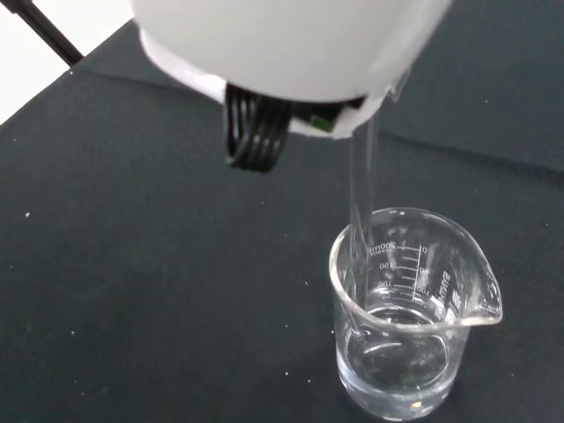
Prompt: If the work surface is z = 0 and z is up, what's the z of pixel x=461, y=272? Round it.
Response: It's 3 inches up.

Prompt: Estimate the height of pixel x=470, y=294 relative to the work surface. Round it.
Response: Its height is 3 inches.

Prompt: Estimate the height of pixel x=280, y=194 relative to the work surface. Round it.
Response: Its height is 0 inches.

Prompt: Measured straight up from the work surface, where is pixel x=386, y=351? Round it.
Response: It's 3 inches up.

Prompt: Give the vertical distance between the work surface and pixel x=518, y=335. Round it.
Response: It's 0 inches up.

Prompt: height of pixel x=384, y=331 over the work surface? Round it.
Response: It's 4 inches up.

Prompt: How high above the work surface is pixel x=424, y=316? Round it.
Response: It's 1 inch up.

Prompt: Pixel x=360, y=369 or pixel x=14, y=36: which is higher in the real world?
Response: Pixel x=360, y=369 is higher.

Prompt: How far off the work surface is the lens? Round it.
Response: The camera is at 11 inches.

